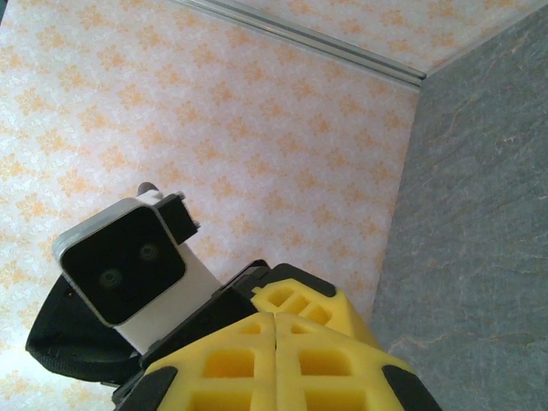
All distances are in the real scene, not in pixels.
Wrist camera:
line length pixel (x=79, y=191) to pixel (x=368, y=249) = 26.7 in
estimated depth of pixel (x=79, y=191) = 27.9 in
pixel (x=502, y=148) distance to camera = 20.8 in
